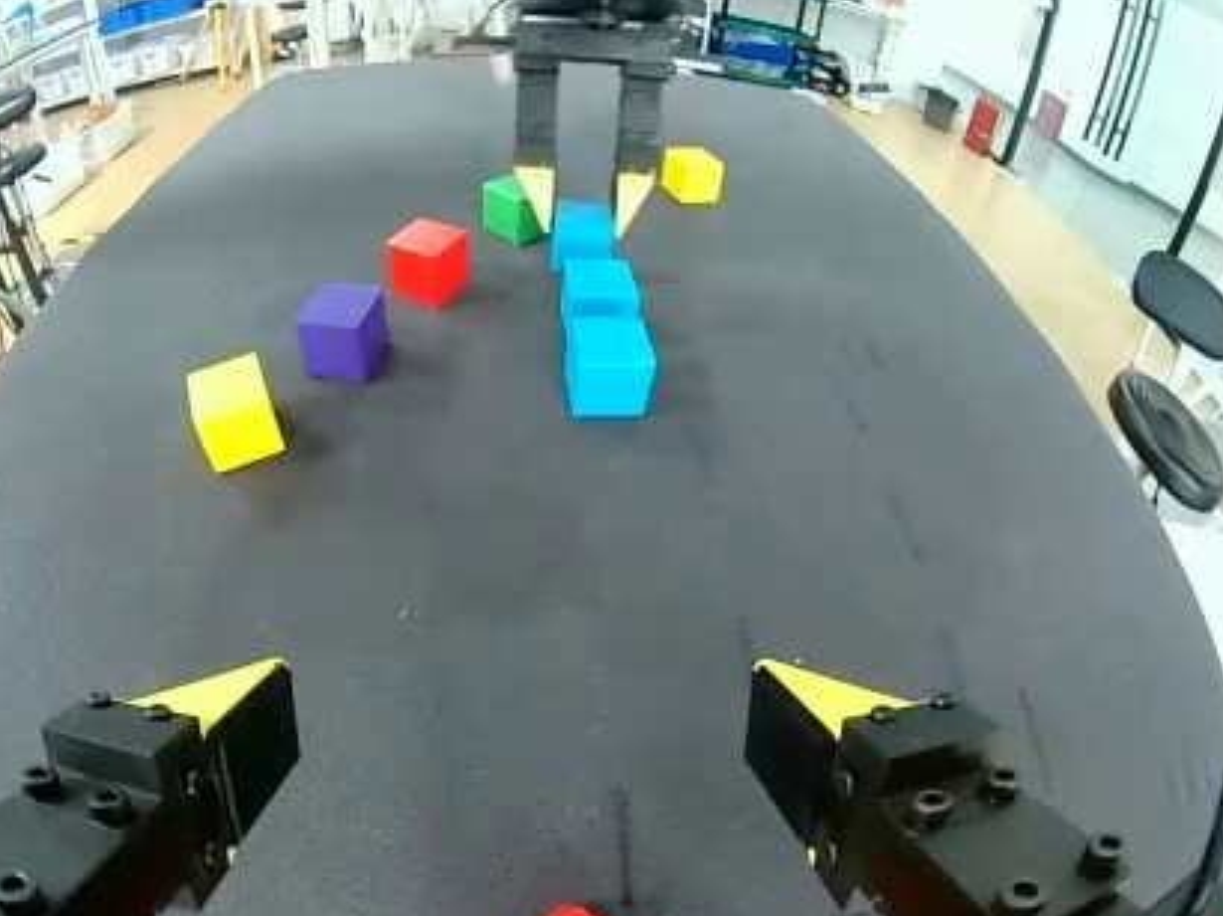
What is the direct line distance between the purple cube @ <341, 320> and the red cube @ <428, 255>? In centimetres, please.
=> 6.1
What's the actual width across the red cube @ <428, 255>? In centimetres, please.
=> 4.0
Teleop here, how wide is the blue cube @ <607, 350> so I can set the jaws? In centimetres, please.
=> 3.3
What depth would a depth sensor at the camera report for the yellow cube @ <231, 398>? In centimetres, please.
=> 21.2
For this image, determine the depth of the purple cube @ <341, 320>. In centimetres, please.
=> 24.4
